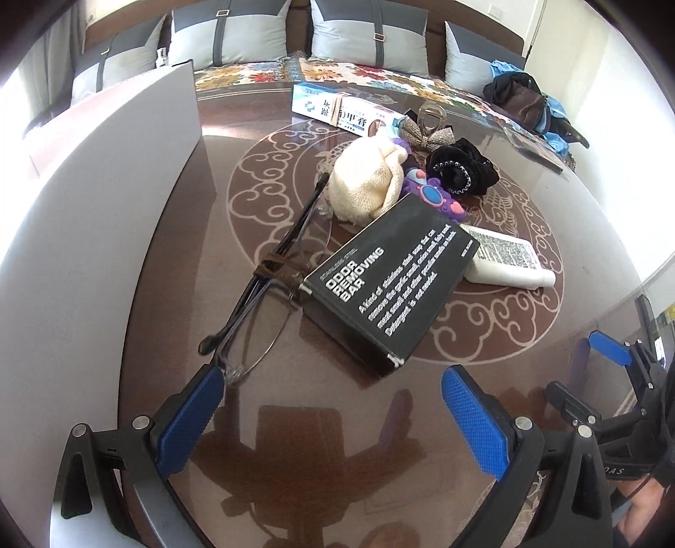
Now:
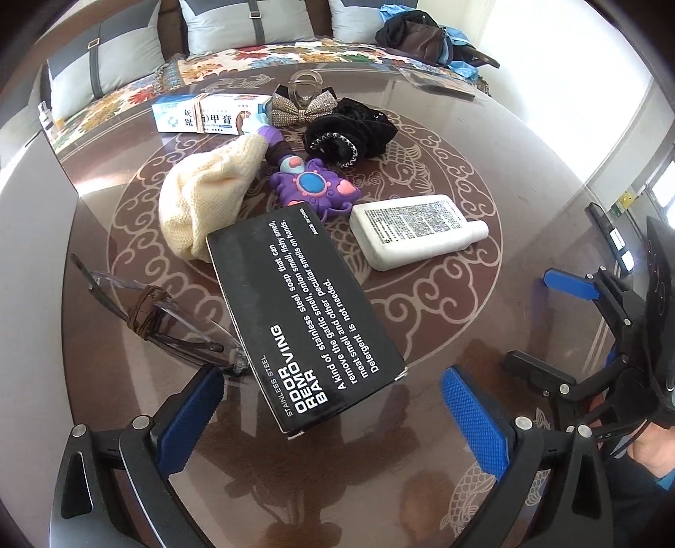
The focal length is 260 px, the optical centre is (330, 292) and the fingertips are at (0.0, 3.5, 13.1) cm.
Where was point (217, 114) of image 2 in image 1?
[354, 115]
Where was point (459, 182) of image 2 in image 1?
[538, 238]
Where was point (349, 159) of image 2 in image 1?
[461, 187]
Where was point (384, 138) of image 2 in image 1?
[488, 181]
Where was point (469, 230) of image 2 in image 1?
[541, 274]
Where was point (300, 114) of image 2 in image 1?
[423, 139]
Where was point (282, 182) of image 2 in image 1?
[408, 186]
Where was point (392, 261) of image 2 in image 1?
[481, 274]
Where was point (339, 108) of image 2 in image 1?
[457, 145]
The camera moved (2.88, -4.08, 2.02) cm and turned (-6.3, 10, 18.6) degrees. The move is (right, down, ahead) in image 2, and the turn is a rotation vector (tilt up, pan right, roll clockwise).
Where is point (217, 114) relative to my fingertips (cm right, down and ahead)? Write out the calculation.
Same point in image 1: (354, 115)
Lens distortion: too large to triangulate
Estimated depth ≈ 19.1 cm
Right of the camera ≈ -11.0 cm
Down from the camera ≈ -17.2 cm
From the fingertips = (right, down, depth) - fingertips = (-11.0, -17.2, 19.1) - (0.0, 3.5, 13.1) = (-11.0, -20.7, 6.0) cm
Would closing now pinch that exact spot? no
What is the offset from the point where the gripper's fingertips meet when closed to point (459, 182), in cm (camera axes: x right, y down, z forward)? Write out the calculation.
Same point in image 1: (538, 238)
Lens distortion: too large to triangulate
Estimated depth ≈ 22.1 cm
Right of the camera ≈ 12.9 cm
Down from the camera ≈ -11.0 cm
From the fingertips = (right, down, depth) - fingertips = (12.9, -11.0, 22.1) - (0.0, 3.5, 13.1) = (12.9, -14.5, 9.0) cm
Would closing now pinch that exact spot? no
